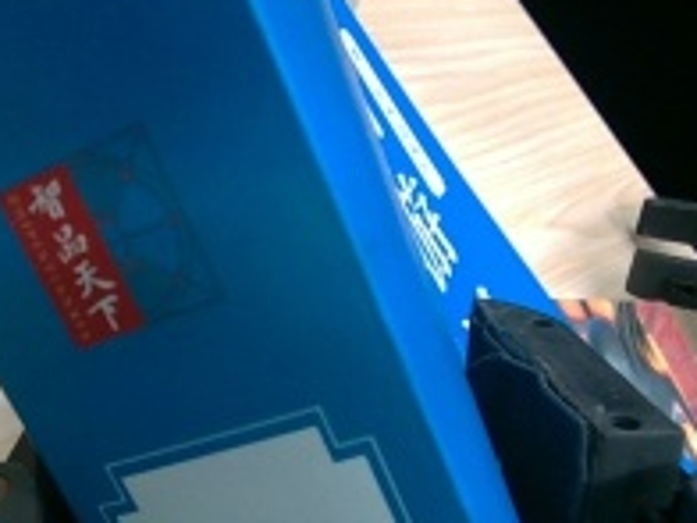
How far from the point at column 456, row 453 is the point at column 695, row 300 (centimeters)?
roughly 35.7 centimeters
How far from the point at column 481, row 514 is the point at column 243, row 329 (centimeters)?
roughly 2.8 centimeters
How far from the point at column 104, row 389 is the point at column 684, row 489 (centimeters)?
roughly 5.5 centimeters
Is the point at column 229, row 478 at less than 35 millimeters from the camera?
no
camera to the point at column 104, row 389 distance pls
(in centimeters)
roughly 6.4 centimeters
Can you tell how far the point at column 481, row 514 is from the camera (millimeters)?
roughly 70 millimeters
